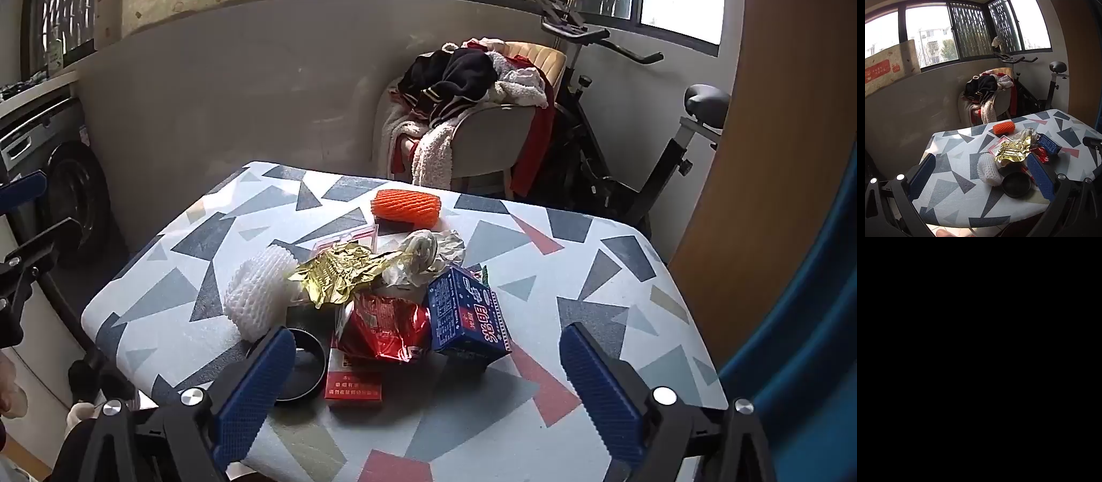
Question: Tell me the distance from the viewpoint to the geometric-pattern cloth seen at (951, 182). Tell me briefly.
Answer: Roughly 36.0 centimeters.

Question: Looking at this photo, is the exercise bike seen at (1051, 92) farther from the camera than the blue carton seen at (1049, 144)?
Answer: Yes.

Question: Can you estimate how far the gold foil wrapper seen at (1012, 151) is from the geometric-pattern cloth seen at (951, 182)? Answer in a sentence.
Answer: I get 25.1 centimeters.

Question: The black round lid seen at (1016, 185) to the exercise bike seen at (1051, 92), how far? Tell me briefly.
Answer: About 109.3 centimeters apart.

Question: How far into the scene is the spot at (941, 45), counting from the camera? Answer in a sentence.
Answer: Its depth is about 121.3 centimeters.

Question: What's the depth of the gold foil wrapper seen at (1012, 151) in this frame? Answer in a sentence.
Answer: The depth is 37.2 centimeters.

